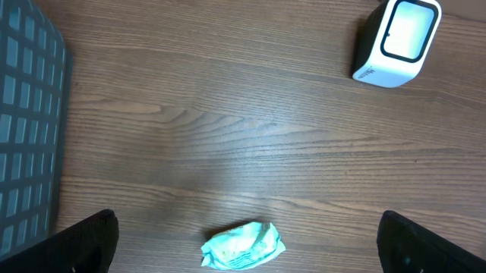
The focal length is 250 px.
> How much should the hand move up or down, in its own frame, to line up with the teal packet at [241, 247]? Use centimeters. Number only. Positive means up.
-22
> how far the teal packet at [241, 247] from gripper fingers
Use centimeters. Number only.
28
